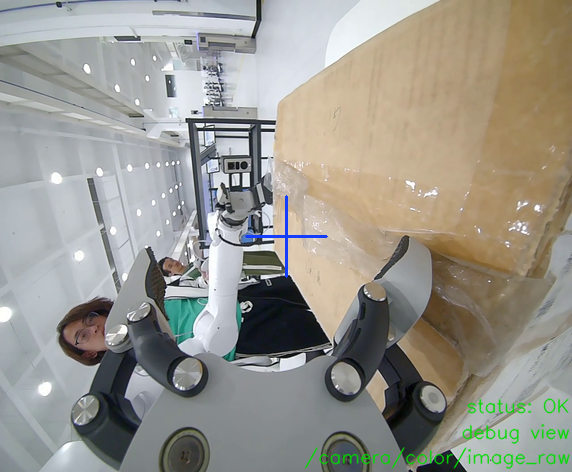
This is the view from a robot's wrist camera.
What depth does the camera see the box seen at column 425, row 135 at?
Close to 9.6 centimetres.

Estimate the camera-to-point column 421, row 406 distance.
Its depth is about 6.0 centimetres.

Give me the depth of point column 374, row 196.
Looks like 12.1 centimetres.

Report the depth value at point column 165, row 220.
Its depth is about 600.0 centimetres.

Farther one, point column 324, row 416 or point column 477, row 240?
Point column 477, row 240 lies farther out.

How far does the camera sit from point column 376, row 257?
Looks like 12.9 centimetres.

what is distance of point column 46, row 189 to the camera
Approximately 321.4 centimetres.

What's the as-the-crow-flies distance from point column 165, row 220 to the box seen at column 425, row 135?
670.0 centimetres

